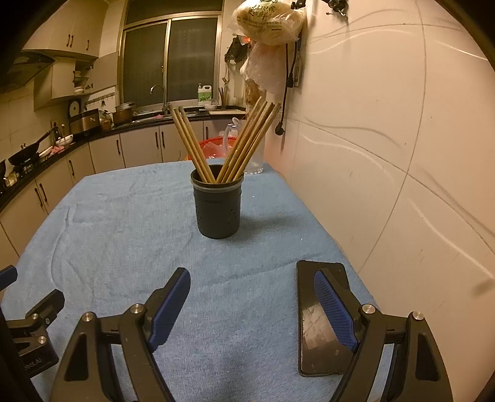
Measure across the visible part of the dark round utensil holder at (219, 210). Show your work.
Real span ≈ 7.2 cm
Edges: (194, 203), (240, 207)
Span in the image = √((240 - 194)² + (207 - 203)²) = 46 px
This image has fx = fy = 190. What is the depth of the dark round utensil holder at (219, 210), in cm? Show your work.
Depth = focal length × real span / span in the image = 190 × 7.2 / 46 = 29.7 cm
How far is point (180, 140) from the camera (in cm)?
139.6
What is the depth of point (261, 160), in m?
0.537
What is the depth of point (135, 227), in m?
0.315
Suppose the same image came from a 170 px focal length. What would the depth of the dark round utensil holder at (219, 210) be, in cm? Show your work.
Depth = focal length × real span / span in the image = 170 × 7.2 / 46 = 26.6 cm
